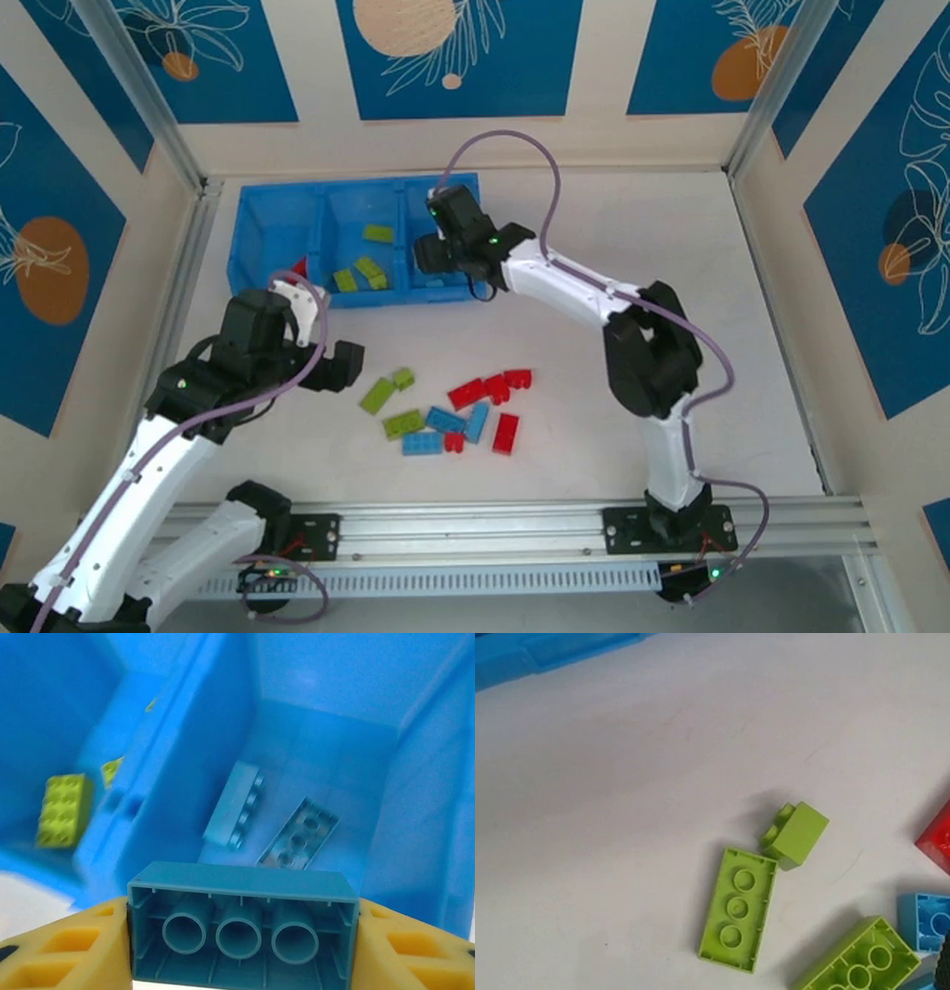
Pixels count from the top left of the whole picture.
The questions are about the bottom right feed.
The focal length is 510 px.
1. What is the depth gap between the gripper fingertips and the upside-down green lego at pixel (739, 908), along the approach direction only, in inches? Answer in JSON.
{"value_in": 6.1}
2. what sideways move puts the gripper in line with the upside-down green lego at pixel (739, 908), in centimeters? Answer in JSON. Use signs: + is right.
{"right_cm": 3.4}
